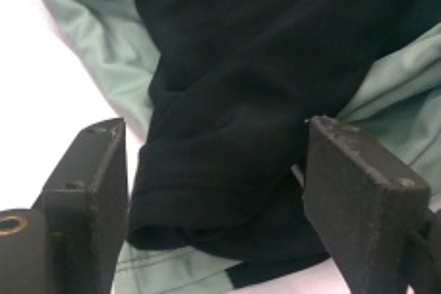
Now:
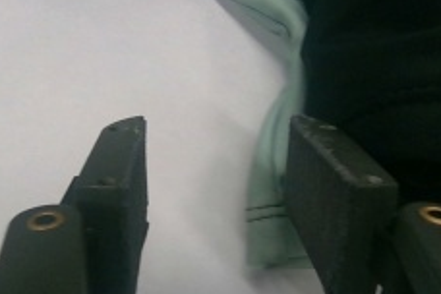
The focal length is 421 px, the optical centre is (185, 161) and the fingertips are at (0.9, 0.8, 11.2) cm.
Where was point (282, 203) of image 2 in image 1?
[137, 257]
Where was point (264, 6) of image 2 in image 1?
[129, 114]
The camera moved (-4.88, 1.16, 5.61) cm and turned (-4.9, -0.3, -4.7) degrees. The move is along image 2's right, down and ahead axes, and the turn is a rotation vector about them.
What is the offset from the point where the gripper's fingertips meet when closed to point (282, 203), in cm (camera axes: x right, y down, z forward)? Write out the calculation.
Same point in image 1: (137, 257)
Lens distortion: small
With the camera's turn undone = (137, 257) rotated by (4.9, 0.3, 4.7) degrees = (134, 216)
Shift in x = 134 - 282 = -148 px
Pixels from centre = 134 - 185 = -51 px
Depth = (focal length * move right - pixels from centre * move ahead) / shift = (421 * (-4.88) - (-51) * 5.61) / (-148) = (-2054.48 - (-286.11)) / (-148) = -1768.37 / (-148) = 11.9 cm
Right of the camera = (x - centre x) * depth / focal length = (282 - 185) * 11.9 / 421 = 2.7 cm
Down from the camera = (y - centre y) * depth / focal length = (203 - 161) * 11.9 / 421 = 1.2 cm
Offset = (right, down, depth) - fingertips = (2.7, 1.2, 11.9) - (0.9, 0.8, 11.2) = (1.8, 0.4, 0.7) cm
If I closed now, would that point be between the fingertips? maybe
